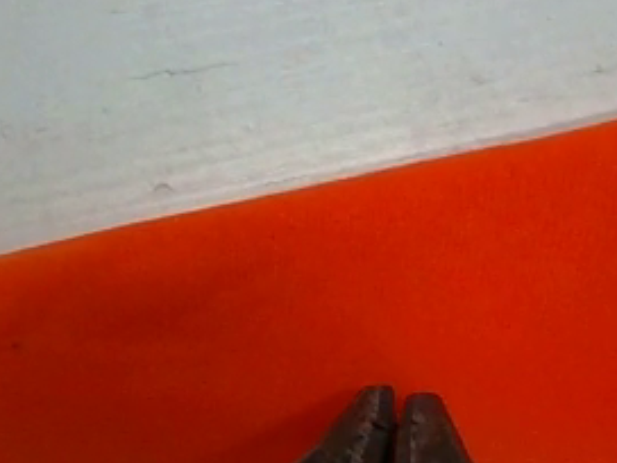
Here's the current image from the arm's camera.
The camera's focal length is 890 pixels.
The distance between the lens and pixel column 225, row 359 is 6 in.
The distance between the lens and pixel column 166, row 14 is 7 in.
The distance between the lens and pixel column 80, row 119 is 7 in.
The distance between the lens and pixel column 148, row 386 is 6 in.
